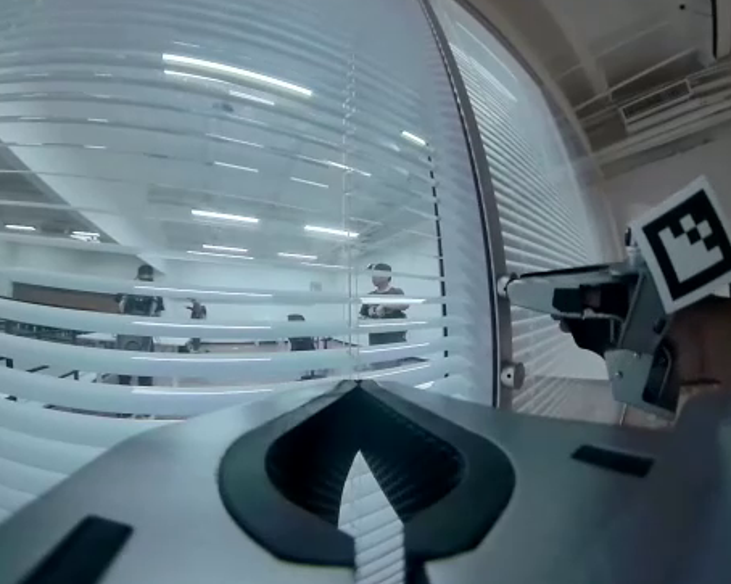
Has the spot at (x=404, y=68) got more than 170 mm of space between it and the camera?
yes
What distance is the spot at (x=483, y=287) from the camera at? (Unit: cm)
24.5 cm
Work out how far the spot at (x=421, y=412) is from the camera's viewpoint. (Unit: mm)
79 mm
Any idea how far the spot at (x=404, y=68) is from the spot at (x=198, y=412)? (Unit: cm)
38.9 cm
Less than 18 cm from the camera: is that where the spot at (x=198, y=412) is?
yes
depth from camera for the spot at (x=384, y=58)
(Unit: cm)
20.6 cm
